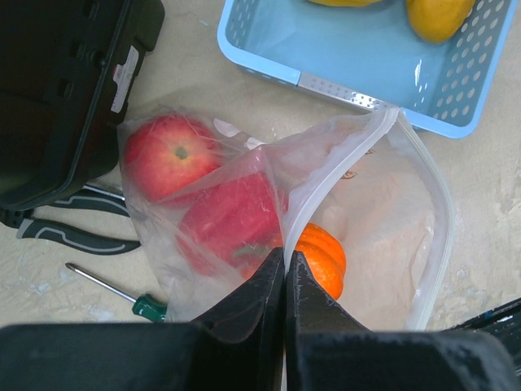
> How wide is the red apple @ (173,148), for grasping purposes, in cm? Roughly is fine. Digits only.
7
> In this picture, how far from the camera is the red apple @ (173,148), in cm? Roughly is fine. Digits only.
25
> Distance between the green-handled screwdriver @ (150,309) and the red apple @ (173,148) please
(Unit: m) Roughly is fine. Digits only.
0.16
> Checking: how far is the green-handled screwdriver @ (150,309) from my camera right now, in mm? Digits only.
325
